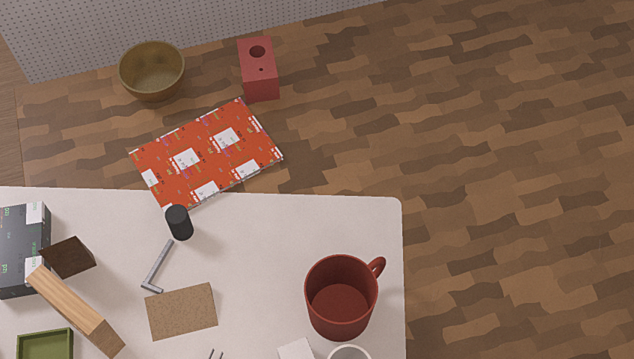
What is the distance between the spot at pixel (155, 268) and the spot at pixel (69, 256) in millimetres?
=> about 115 millimeters
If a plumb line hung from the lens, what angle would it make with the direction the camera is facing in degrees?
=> about 30 degrees
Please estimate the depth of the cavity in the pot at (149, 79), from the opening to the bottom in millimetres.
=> about 40 millimeters
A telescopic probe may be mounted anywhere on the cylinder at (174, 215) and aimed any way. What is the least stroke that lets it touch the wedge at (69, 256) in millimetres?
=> about 111 millimeters
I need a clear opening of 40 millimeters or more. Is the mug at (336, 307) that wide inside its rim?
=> yes
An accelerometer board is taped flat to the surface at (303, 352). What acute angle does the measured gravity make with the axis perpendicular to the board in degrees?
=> about 0 degrees
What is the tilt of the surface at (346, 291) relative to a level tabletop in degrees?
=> about 0 degrees
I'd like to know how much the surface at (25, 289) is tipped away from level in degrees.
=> about 90 degrees
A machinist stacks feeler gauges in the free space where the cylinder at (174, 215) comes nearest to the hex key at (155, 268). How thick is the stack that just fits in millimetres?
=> about 5 millimeters
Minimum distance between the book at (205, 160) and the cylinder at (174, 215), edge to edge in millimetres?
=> about 10 millimeters
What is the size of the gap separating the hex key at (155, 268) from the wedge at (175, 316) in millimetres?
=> about 4 millimeters
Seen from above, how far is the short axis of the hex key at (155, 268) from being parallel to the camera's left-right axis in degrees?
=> about 24 degrees
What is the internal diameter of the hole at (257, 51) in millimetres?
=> about 26 millimeters
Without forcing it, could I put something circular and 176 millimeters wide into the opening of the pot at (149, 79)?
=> no
